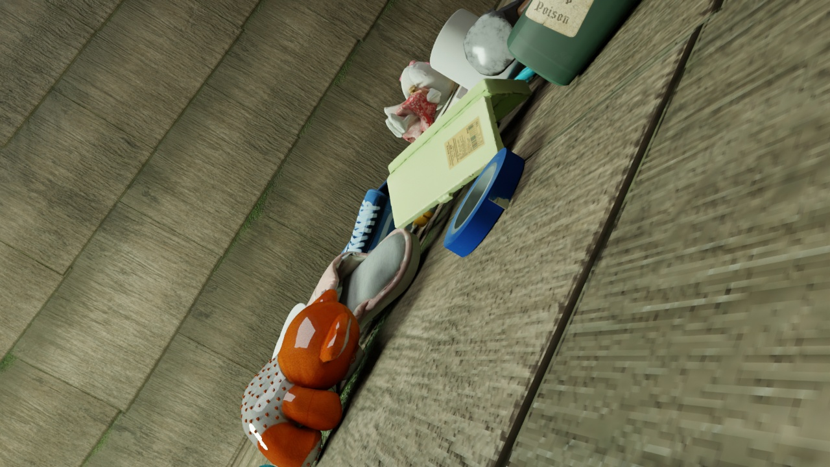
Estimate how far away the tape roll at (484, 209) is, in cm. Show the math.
Endpoints: (515, 153), (455, 253)
Real size: about 9.6 cm
Size in pixels = sqrt((515 - 455)^2 + (253 - 153)^2) = 117 px
Focal length: about 600 px
Distance from the camera = focal length * real size / size in pixels = 600 * 9.6 / 117 = 49.2 cm
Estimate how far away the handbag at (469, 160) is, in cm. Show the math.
Endpoints: (494, 122), (452, 194)
Real size: about 10.3 cm
Size in pixels = sqrt((494 - 452)^2 + (194 - 122)^2) = 83 px
Distance from the camera = focal length * real size / size in pixels = 600 * 10.3 / 83 = 74.5 cm
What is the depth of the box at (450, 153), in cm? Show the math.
Endpoints: (392, 208), (526, 83)
Real size: about 19.7 cm
Size in pixels = sqrt((526 - 392)^2 + (208 - 83)^2) = 183 px
Distance from the camera = focal length * real size / size in pixels = 600 * 19.7 / 183 = 64.6 cm
